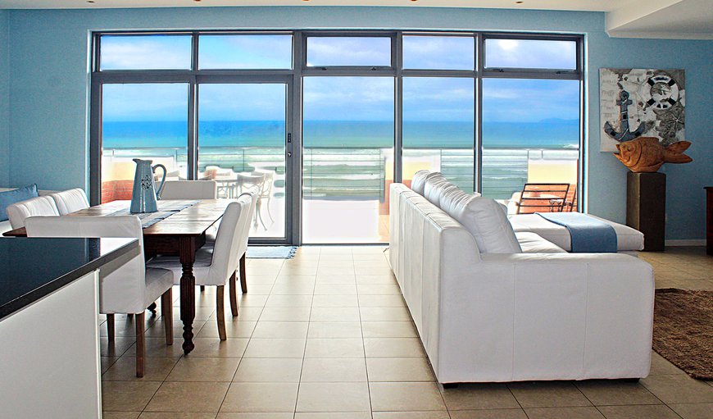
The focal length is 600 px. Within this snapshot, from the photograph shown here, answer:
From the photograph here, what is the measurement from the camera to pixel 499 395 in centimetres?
265

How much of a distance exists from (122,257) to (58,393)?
1.56 ft

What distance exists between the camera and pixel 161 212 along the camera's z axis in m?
3.94

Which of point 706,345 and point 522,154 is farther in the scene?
point 522,154

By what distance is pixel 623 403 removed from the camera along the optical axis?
8.38ft

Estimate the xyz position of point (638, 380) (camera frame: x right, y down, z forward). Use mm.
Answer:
(1328, 806, 2811)

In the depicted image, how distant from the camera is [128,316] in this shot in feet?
12.8

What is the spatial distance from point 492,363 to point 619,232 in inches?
112

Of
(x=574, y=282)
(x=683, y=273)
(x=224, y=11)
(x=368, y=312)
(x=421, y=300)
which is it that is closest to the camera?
(x=574, y=282)

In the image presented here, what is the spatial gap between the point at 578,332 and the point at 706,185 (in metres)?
5.31

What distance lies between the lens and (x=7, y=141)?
6.66 metres

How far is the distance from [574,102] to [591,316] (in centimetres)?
491

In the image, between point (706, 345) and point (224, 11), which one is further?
point (224, 11)

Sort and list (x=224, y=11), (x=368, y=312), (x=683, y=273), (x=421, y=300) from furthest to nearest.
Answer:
(x=224, y=11)
(x=683, y=273)
(x=368, y=312)
(x=421, y=300)

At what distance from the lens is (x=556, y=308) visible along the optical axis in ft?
8.77

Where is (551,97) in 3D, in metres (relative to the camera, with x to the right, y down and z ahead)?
(2.30, -1.31, 7.03)

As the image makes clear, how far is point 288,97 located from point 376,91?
1011 millimetres

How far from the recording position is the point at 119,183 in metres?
6.98

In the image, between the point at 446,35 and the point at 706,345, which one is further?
the point at 446,35

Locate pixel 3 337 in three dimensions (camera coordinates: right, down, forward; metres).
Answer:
(-0.62, 0.23, 1.05)

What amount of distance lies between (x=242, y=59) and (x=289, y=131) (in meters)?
0.96

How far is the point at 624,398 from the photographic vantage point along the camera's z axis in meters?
2.61

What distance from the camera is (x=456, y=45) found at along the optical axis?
22.5ft
